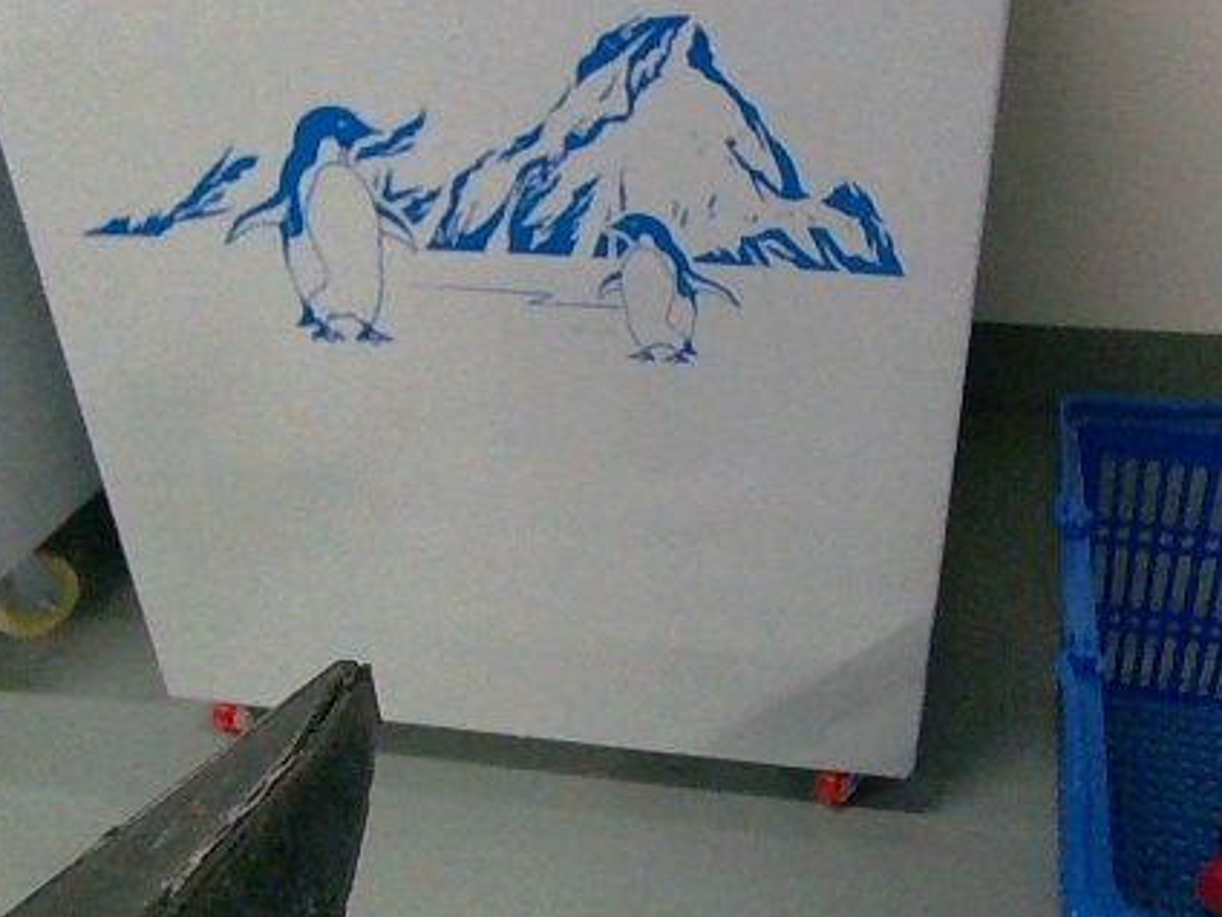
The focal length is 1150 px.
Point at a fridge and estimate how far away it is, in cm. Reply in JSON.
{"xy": [497, 116], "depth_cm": 57.5}
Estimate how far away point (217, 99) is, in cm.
58.8
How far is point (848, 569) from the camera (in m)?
0.69
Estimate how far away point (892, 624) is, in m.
0.70
